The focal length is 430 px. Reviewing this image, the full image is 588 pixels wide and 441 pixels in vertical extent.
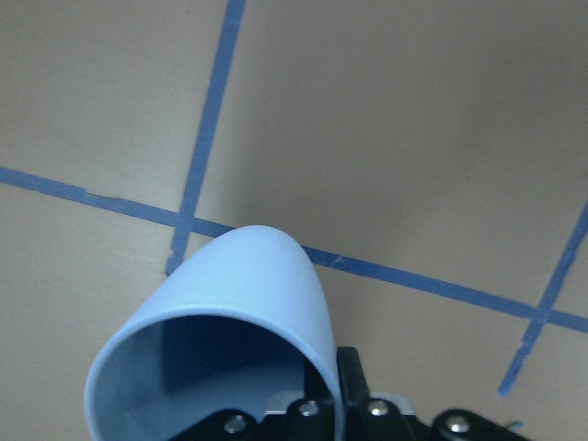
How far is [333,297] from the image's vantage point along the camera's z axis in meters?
0.277

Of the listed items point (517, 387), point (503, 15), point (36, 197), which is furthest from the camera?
point (517, 387)

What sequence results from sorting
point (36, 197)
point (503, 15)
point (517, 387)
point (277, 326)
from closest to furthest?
point (277, 326) < point (503, 15) < point (36, 197) < point (517, 387)

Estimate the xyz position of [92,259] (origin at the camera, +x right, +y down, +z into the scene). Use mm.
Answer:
(-131, 24, 274)

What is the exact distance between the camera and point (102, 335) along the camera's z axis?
28.8 cm

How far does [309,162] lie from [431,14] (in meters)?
0.106

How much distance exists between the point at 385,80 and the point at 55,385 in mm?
299

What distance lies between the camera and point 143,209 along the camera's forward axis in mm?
266

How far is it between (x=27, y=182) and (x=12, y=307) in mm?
87

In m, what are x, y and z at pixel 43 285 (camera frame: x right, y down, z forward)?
(-0.166, 0.041, 0.279)

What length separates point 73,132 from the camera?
10.05 inches

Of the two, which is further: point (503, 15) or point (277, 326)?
point (503, 15)

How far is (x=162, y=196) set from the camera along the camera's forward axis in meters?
0.264

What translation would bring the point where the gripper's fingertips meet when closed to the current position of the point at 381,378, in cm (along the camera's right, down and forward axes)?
(4.6, 5.0, 13.0)

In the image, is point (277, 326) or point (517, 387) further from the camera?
point (517, 387)

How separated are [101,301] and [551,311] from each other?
295 mm

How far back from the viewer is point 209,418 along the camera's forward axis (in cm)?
10.8

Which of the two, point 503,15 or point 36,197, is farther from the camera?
point 36,197

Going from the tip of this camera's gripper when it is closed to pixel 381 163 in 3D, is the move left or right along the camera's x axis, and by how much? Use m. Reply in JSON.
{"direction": "right", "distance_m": 0.039}

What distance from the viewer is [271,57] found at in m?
0.243

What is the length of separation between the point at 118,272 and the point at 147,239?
30 mm

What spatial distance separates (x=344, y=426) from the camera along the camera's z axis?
125mm

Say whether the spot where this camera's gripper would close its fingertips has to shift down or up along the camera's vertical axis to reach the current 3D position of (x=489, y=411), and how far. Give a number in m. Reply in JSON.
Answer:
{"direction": "down", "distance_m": 0.074}

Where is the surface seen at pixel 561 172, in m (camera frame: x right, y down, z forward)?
(0.159, -0.030, 0.255)

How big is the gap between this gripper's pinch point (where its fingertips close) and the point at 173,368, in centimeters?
6.3

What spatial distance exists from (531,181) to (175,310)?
22.8 centimetres

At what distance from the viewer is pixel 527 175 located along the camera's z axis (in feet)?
0.839
